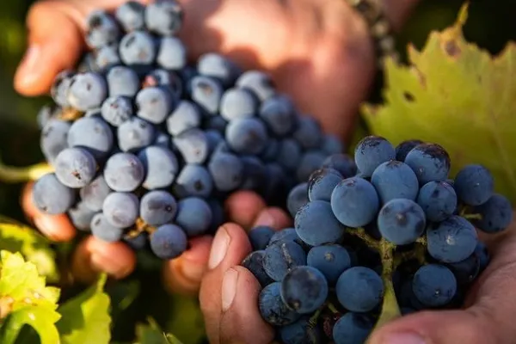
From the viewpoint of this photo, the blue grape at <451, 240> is 300 millimetres away.
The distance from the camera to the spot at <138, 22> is 407 millimetres.
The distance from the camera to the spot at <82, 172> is 355 millimetres.
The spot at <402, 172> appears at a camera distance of 304 millimetres.
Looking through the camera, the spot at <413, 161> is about 315 millimetres away.
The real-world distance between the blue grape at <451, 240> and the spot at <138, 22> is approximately 176 millimetres.
